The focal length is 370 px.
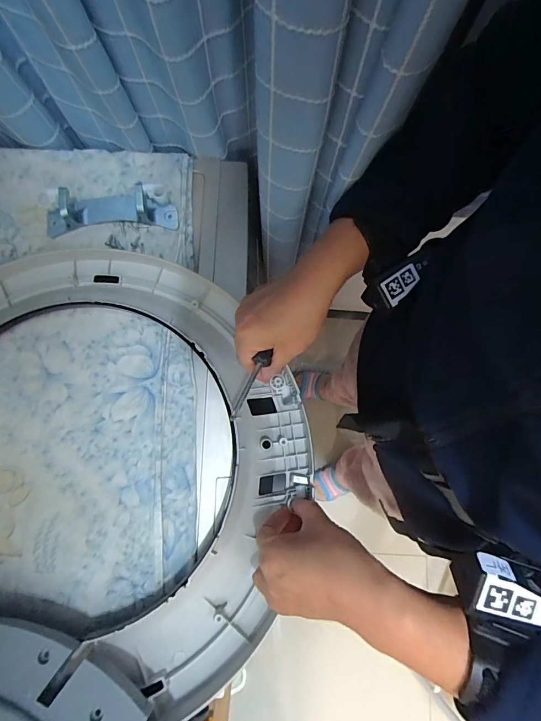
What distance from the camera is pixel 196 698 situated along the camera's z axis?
33.8 centimetres

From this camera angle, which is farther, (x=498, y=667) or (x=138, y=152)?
(x=138, y=152)

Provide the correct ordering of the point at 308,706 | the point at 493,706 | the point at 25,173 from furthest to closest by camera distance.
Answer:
1. the point at 308,706
2. the point at 25,173
3. the point at 493,706

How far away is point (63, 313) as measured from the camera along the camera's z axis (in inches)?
16.42

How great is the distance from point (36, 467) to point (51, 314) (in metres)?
0.164

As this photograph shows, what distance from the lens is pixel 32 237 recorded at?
0.441m

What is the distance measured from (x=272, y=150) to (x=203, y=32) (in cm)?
11.9

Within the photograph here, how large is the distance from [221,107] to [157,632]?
1.765ft

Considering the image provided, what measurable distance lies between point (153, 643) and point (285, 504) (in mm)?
176

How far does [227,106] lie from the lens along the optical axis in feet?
1.354

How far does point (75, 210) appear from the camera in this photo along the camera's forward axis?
0.444m

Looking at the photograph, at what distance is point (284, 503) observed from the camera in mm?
382

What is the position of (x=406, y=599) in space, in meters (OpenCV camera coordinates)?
(0.089, 0.158, 0.247)

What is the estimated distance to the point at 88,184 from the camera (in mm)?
451

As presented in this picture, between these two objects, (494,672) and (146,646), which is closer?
(494,672)

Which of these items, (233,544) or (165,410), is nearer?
(233,544)

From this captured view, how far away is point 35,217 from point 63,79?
0.148 meters

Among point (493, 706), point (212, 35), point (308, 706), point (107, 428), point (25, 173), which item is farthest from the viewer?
point (308, 706)

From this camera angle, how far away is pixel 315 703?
1.167 metres

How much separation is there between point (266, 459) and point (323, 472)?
813mm

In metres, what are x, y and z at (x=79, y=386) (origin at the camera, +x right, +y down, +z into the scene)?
(-0.208, 0.029, 0.408)

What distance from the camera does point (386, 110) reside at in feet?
0.810

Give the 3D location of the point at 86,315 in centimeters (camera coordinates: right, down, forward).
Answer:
(-20.5, -5.0, 41.9)
